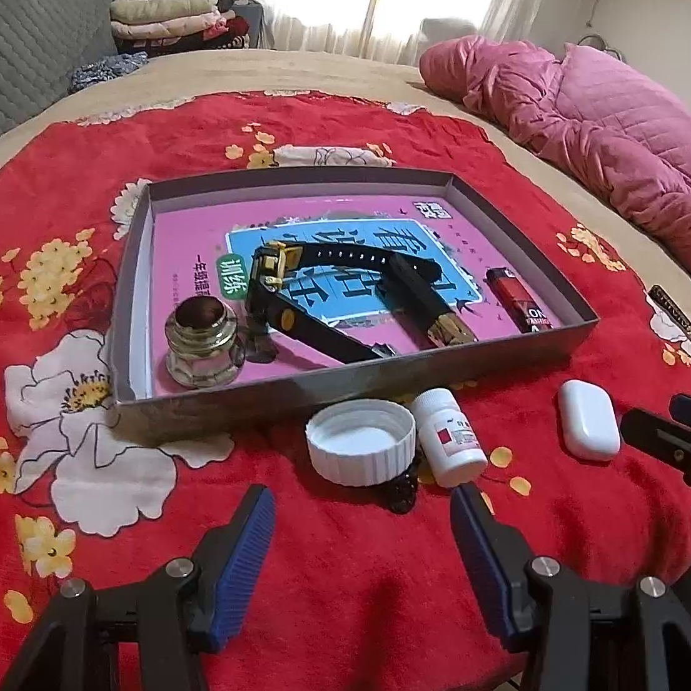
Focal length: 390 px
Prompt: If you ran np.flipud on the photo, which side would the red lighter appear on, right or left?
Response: right

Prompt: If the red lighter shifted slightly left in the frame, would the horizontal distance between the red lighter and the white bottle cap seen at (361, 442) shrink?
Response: yes

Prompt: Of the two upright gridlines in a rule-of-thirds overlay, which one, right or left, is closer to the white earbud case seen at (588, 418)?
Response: right

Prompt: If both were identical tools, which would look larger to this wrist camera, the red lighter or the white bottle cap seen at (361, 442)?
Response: the white bottle cap

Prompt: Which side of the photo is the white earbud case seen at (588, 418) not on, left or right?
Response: left

